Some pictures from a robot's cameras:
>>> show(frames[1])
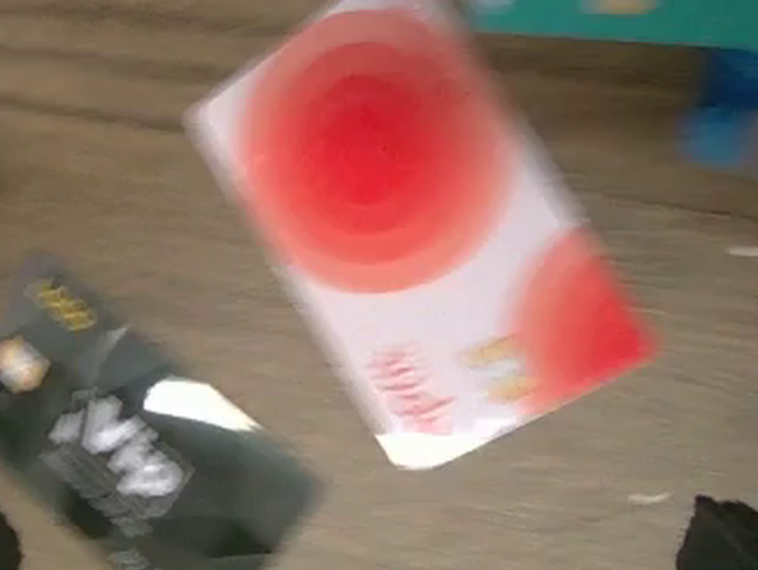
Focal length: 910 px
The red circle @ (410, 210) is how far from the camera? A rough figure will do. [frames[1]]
From where the picture was taken, the red circle @ (410, 210) is about 7 in away.
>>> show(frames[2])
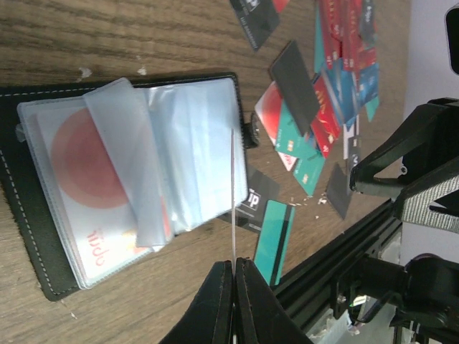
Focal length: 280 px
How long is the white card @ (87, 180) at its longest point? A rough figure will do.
Judging from the image, the white card @ (87, 180) is about 4 in long.
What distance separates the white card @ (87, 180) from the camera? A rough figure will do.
Relative to the camera, the white card @ (87, 180) sits at a depth of 5 in.
